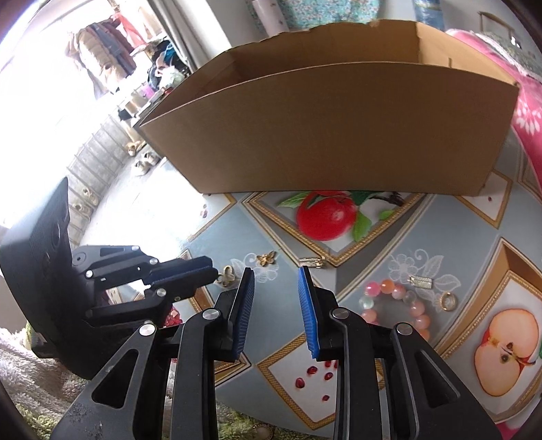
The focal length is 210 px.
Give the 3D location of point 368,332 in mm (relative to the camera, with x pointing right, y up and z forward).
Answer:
(35, -41, 63)

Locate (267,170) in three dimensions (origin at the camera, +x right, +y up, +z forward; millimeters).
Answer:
(-3, 42, 176)

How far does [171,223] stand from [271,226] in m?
0.137

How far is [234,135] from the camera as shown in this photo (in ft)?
0.476

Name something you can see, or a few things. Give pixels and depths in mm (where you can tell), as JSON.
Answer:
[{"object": "gold butterfly charm", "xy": [265, 259], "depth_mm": 171}, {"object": "small silver clasp", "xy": [312, 261]}, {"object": "tablecloth", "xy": [452, 234], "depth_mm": 119}, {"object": "pink bead bracelet", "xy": [397, 300]}, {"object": "open cardboard box", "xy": [339, 134], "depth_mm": 123}, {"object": "gold ring", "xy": [449, 301]}]

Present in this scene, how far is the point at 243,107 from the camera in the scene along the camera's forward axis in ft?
0.393

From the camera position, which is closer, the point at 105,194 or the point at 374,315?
the point at 374,315

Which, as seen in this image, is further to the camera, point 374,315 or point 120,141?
point 120,141

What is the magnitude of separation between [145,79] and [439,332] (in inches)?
118.09

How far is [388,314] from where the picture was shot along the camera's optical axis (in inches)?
4.46

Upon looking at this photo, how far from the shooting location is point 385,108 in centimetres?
9.4

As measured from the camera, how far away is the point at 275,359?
125 mm

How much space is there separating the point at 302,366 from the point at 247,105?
0.570ft

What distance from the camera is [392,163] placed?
0.425ft

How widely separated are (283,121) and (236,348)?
0.126 meters

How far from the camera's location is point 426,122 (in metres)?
0.090

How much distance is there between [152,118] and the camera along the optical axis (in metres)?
0.166
